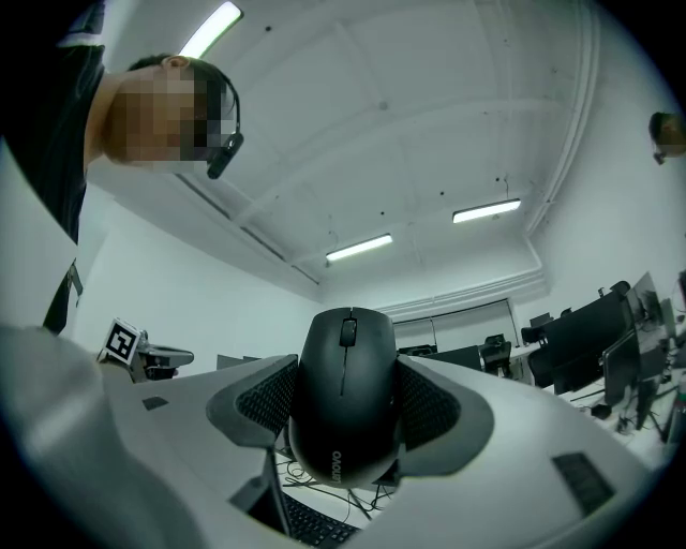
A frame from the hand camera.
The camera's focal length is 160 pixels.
- Where along the depth axis is the spot at pixel (486, 197), counting from the camera? Round it.
- about 2.2 m
- Answer this for the image: the spot at pixel (377, 280) closer to the camera than the spot at pixel (273, 242)? (yes/no)
- no
- Need to know if the spot at pixel (304, 174) is further from the camera than the spot at pixel (291, 282). (yes/no)
- no
- In this picture, how far from the camera is the spot at pixel (200, 212)? Round it.
- about 2.0 m
- What's the depth to the spot at pixel (360, 255)? Round it.
- about 3.8 m
- Please estimate how far the spot at pixel (273, 242) lies from the spot at pixel (486, 197). Round it.
- about 4.2 m
